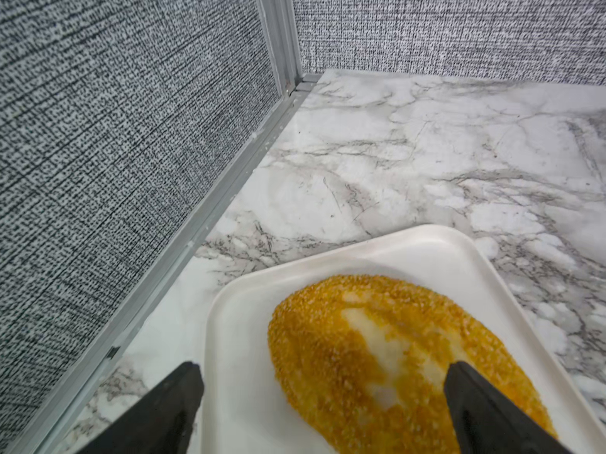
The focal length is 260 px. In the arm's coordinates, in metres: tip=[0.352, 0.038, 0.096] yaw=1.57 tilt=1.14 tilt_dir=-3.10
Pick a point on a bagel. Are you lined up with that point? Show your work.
Bagel: pixel (340, 343)
Where the gripper would land if it went straight down: (325, 390)
Error right in the picture ≈ 0.008 m
Error up in the picture ≈ 0.018 m
Picture right, in the arm's axes = (cos(yaw), sin(yaw)) = (cos(1.57), sin(1.57)) = (0.001, 1.000)
Picture up, in the arm's axes = (-sin(yaw), cos(yaw)) = (-1.000, 0.001)
Move = error right · picture right + error up · picture up = 0.008 · (0.001, 1.000) + 0.018 · (-1.000, 0.001) = (-0.018, 0.008) m
Target = tip + move = (0.352, 0.038) + (-0.018, 0.008) = (0.334, 0.046) m
Distance to move = √((-0.018)² + 0.008²) = 0.01970 m
Lined up (within 0.02 m)? 0.01970 < 0.02, so yes
